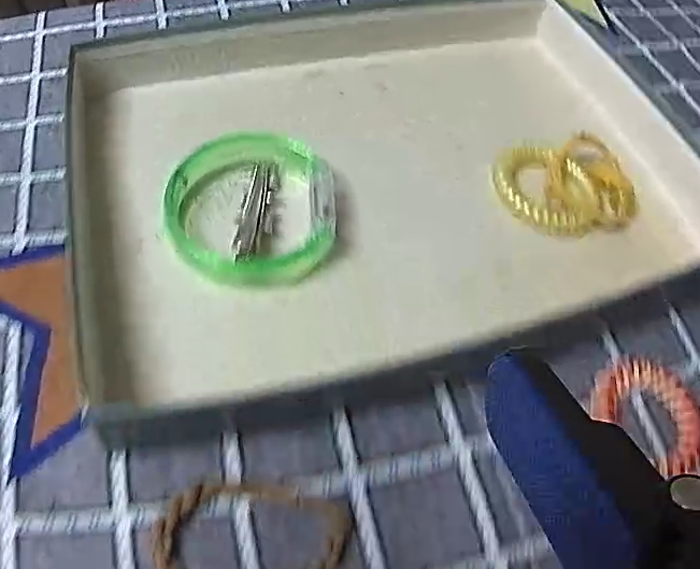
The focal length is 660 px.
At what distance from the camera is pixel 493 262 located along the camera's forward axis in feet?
0.926

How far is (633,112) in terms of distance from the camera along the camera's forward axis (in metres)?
0.332

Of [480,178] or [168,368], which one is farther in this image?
[480,178]

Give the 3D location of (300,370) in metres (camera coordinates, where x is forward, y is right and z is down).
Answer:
(0.243, -0.017, 0.032)

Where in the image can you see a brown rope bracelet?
(251, 543)

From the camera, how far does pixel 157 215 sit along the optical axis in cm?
27.8

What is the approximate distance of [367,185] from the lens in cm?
30.2

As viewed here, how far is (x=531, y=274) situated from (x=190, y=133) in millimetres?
175

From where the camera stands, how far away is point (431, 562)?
20.7 centimetres

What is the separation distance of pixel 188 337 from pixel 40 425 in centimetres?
6.5

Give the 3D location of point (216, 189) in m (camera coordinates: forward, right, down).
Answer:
(0.288, -0.059, -0.042)

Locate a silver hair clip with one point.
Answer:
(256, 210)

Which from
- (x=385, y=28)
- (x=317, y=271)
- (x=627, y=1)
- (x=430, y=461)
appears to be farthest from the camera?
(x=627, y=1)

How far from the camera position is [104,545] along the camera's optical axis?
0.644 feet

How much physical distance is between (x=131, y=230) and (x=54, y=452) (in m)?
0.104

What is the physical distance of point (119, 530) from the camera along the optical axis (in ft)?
0.657

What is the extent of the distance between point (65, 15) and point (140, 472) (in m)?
0.299

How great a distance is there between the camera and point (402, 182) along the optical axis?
0.305 meters
